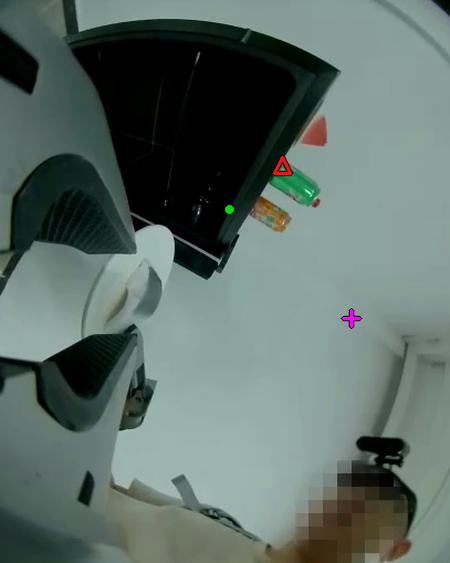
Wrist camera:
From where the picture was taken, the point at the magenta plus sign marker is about 0.893m away.
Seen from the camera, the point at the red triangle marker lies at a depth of 0.324m.
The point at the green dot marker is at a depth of 0.289m.
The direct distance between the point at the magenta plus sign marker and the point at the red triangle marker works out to 0.992m.
